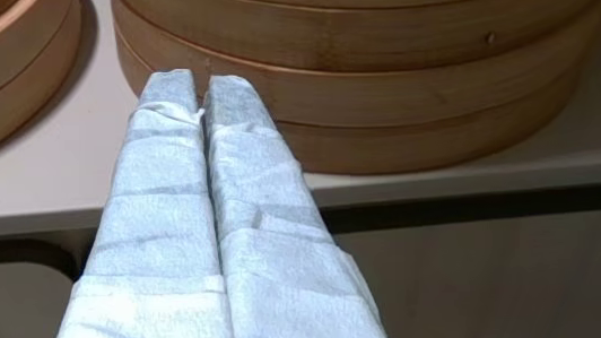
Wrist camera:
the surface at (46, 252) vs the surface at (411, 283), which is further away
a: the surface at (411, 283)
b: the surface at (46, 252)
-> a
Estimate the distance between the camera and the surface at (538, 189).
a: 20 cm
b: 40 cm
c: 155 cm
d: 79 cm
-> b
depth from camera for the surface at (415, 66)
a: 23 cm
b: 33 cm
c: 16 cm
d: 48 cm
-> b
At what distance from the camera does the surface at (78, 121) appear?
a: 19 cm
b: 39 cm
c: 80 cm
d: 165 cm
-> b
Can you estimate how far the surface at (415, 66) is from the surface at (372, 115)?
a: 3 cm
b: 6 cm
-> a
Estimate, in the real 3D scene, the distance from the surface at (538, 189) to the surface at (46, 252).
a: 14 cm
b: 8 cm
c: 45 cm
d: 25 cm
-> d
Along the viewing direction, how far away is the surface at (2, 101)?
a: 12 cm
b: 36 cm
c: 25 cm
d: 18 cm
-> b
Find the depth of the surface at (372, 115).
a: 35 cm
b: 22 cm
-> a
